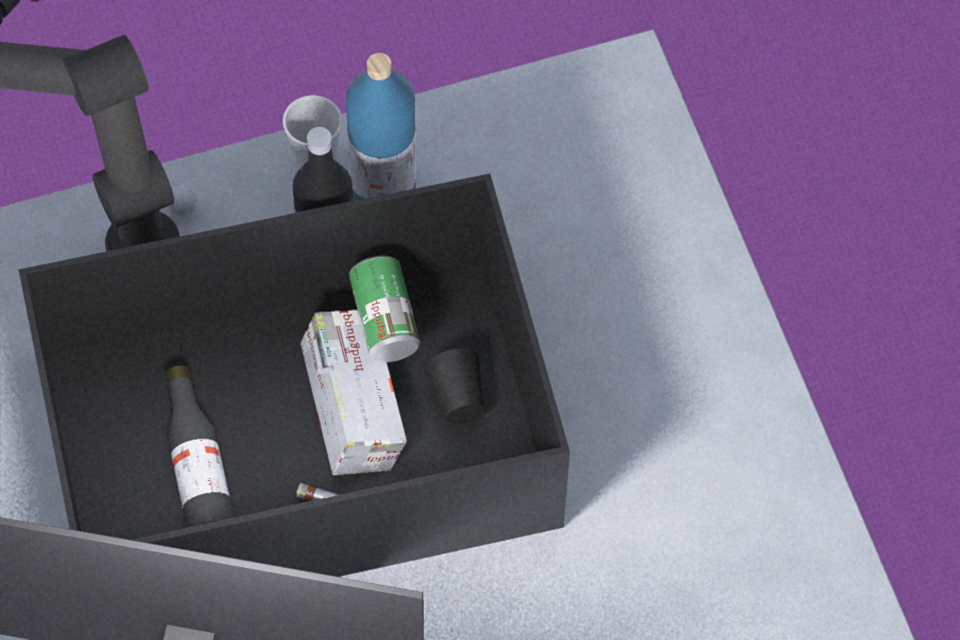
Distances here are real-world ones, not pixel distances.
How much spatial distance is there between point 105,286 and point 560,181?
64.8 centimetres

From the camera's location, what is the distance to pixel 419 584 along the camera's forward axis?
379.0 cm

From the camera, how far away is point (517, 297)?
3748mm

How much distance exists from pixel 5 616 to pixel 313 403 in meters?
0.555

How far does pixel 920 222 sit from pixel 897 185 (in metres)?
0.079

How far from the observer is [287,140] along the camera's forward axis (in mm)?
4097

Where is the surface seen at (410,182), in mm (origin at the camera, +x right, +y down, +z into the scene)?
(-91, -181, 3996)

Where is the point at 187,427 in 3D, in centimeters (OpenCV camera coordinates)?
(-36.8, 13.5, 382.0)

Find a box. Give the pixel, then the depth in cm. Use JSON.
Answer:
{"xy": [352, 396], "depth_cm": 381.2}

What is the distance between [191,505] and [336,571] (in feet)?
0.650

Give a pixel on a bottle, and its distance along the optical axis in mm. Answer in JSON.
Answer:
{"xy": [381, 130], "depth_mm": 3844}

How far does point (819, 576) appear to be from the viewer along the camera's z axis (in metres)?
3.801

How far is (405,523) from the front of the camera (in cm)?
370.2

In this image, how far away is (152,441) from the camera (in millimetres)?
3877

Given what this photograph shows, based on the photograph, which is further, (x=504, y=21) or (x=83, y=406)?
(x=504, y=21)

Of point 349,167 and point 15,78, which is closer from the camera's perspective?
point 15,78

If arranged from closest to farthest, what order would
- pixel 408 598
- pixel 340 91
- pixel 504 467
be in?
pixel 408 598 < pixel 504 467 < pixel 340 91

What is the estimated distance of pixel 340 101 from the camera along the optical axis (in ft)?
16.877

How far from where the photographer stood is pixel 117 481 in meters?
3.850
